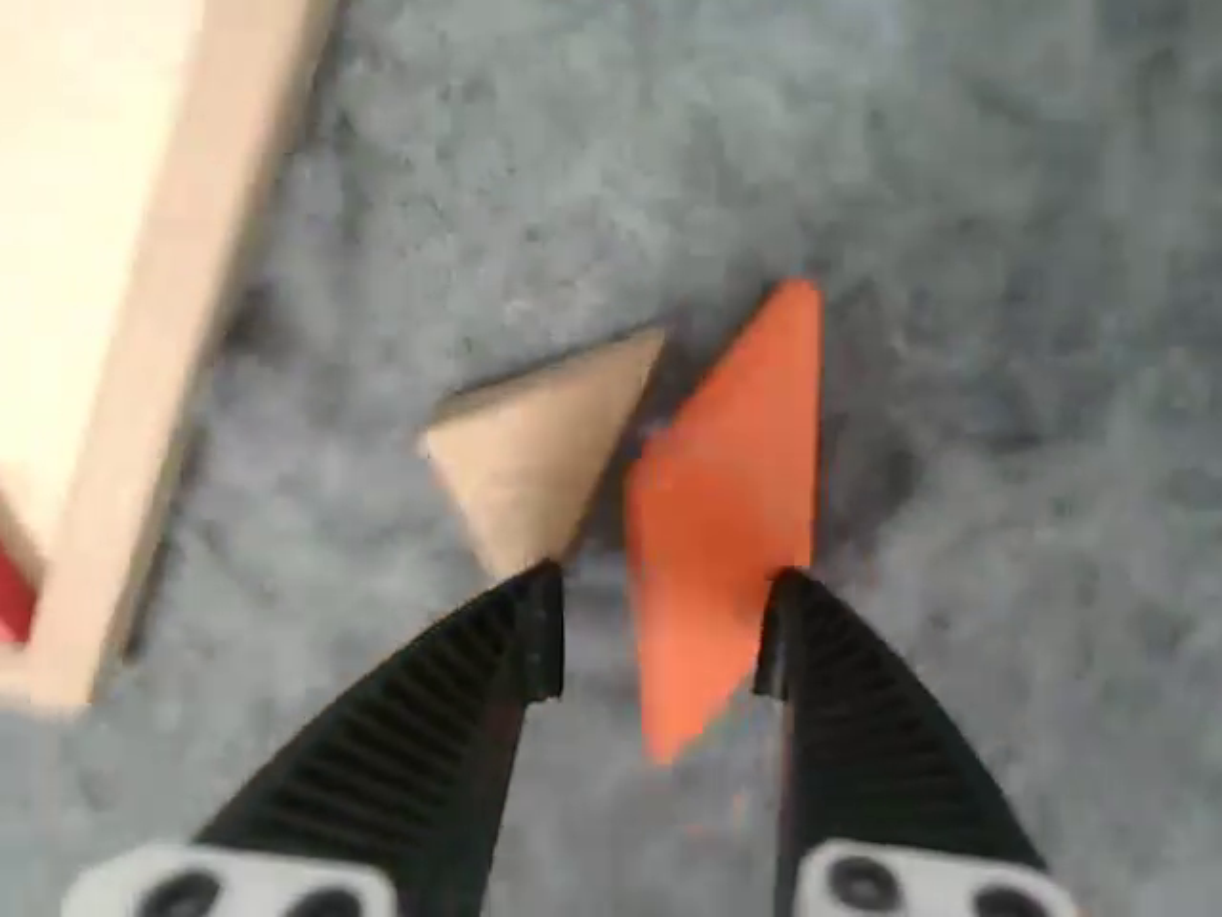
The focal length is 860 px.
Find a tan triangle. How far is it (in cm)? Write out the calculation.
Location: (535, 447)
Edge pixels: (534, 369), (586, 513)
Span in the image = √((586 - 534)² + (513 - 369)²) = 153 px
Actual span ≈ 2.1 cm
Distance from the camera = focal length × actual span / span in the image = 860 × 2.1 / 153 = 11.8 cm
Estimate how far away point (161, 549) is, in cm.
13.0
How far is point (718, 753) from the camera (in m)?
0.144
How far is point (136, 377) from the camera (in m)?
0.109
